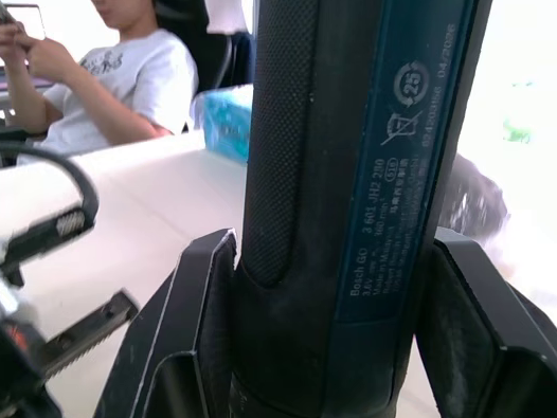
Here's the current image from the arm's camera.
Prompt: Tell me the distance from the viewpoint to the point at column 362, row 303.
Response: 7.0 cm.

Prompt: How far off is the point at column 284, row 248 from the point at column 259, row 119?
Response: 2.2 cm.

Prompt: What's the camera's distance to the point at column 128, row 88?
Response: 99.0 cm.

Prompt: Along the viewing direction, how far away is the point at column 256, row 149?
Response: 7.0 cm.

